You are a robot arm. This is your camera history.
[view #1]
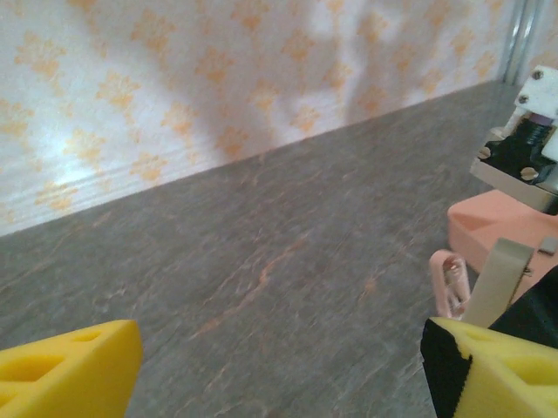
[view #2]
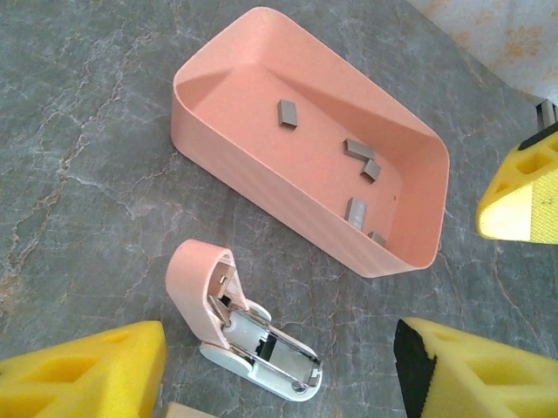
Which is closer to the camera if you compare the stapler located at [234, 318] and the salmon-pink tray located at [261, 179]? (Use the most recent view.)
The stapler sits closer.
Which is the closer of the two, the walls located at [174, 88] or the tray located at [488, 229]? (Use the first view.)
Looks like the tray.
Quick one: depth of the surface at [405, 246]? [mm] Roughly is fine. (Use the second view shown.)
Approximately 228 millimeters.
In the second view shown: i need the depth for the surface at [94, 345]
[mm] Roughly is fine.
Around 76 millimeters.
